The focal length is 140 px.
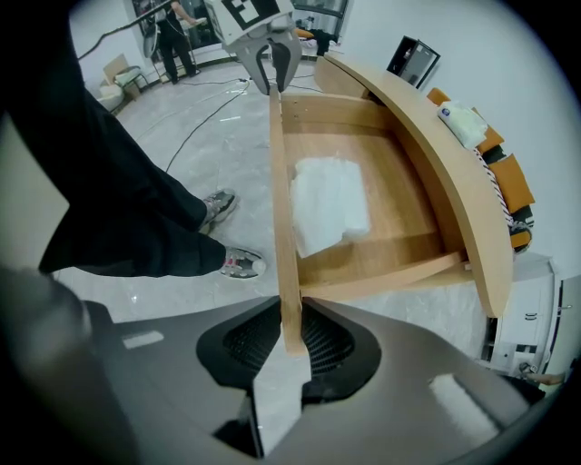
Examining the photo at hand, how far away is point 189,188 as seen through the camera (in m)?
0.559

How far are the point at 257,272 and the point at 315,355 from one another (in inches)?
15.35

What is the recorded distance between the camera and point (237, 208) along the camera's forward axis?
0.546 metres

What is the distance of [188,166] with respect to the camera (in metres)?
0.595

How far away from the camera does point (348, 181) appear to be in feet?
0.498

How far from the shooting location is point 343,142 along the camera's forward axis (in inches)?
9.10

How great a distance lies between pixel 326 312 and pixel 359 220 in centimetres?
10.6

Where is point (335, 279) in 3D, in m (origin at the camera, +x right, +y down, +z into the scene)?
(0.053, 0.060, 0.158)

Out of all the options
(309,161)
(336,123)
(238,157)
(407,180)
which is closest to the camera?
(309,161)

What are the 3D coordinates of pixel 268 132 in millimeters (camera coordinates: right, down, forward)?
(-140, -568, 691)

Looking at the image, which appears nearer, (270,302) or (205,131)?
(270,302)

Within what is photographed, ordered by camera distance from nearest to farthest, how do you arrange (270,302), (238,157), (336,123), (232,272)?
(270,302), (336,123), (232,272), (238,157)

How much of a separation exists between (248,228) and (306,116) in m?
0.421

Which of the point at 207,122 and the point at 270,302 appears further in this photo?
the point at 207,122

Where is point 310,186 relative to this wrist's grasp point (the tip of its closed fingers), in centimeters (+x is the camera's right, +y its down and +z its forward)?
(2.8, -10.1, 4.1)

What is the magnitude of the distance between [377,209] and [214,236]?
548 millimetres

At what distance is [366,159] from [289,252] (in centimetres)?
22.7

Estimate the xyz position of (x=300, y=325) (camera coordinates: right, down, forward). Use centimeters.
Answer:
(0.7, 8.1, 10.2)

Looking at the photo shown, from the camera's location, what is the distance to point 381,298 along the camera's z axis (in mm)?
481

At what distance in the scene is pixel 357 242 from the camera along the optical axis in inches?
6.70

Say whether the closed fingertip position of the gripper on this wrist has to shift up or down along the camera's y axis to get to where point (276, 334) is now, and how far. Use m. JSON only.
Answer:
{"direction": "down", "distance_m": 0.035}

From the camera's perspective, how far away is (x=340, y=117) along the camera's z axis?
23.9 centimetres

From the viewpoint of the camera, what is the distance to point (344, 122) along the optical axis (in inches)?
9.63

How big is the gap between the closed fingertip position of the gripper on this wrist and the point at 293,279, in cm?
1.5

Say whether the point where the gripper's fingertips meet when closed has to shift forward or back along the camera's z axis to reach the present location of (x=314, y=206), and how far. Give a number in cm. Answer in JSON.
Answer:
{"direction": "forward", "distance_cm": 3.6}

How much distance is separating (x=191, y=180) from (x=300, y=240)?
72.2 centimetres
